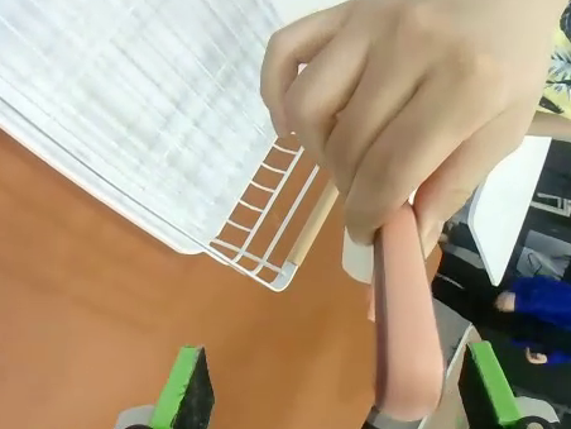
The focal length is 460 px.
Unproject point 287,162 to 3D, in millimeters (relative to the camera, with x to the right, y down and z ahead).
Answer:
(2, -66, 579)

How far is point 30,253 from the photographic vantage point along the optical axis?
0.36 m

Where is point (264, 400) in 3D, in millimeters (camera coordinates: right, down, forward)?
(-37, 288, 675)

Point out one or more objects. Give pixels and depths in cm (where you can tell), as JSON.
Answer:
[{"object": "roller", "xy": [404, 323]}, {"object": "table", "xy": [53, 296], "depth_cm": 38.4}, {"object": "white wire rack", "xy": [118, 58]}]

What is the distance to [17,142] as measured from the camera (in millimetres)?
328

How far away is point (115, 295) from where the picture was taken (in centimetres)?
43.8

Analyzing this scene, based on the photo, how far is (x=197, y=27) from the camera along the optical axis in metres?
0.43

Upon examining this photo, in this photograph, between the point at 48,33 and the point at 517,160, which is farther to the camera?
the point at 517,160

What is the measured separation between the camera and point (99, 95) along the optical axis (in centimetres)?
37.3

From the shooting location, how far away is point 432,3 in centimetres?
15.2

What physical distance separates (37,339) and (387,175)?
370 mm

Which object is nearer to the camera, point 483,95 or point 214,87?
point 483,95

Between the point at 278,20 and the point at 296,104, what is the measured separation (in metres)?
0.38

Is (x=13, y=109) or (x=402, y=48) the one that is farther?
(x=13, y=109)

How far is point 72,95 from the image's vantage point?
0.35 metres

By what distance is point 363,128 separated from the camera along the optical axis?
0.548 feet

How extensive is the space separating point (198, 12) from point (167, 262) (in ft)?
0.85

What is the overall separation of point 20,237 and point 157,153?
15.4cm
